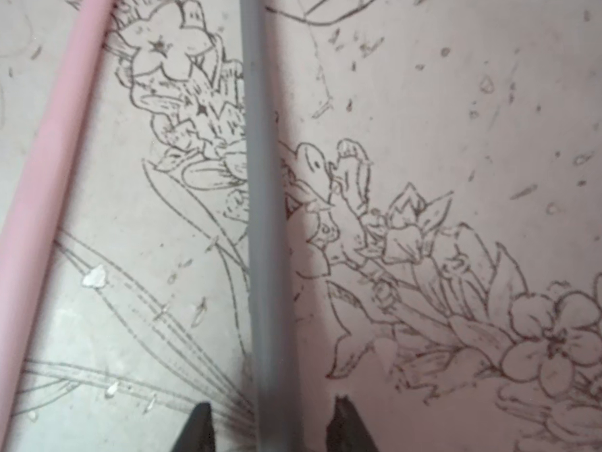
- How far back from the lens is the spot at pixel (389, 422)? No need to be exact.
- 11 centimeters
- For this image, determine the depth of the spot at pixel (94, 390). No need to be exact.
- 11 centimeters
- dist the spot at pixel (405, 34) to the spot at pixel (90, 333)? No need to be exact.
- 10 centimeters
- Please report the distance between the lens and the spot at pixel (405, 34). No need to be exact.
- 10 centimeters
